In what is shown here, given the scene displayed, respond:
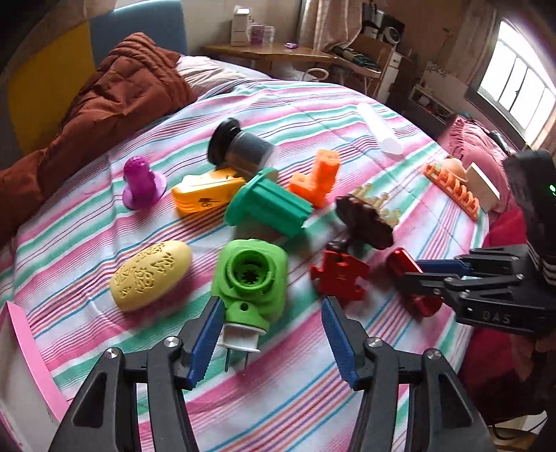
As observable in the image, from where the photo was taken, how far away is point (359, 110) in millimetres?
355

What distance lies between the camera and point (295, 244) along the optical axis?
187 mm

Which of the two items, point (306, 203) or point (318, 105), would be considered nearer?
point (306, 203)

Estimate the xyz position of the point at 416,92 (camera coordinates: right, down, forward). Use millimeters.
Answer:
(1590, -1664, 1515)

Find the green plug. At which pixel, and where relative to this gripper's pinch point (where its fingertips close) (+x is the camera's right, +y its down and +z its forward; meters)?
(251, 279), offset (-0.014, -0.012, 0.003)

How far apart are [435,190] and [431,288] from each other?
0.236 metres

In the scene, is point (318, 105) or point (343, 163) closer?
point (343, 163)

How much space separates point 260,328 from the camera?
12.0 cm

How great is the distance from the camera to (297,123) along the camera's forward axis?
0.995ft

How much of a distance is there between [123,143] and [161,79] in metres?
0.149

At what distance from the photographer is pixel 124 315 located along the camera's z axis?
0.133 meters

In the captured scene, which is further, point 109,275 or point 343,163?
point 343,163

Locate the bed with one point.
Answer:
(370, 179)

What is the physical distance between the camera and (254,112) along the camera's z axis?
0.305 meters

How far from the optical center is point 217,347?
0.442 feet

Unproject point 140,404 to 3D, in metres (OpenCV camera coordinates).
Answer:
(-0.096, 0.116, 0.098)

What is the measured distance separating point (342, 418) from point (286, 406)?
0.044 metres

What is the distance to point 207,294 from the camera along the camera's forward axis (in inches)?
6.11

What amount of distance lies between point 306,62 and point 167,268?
1135 mm
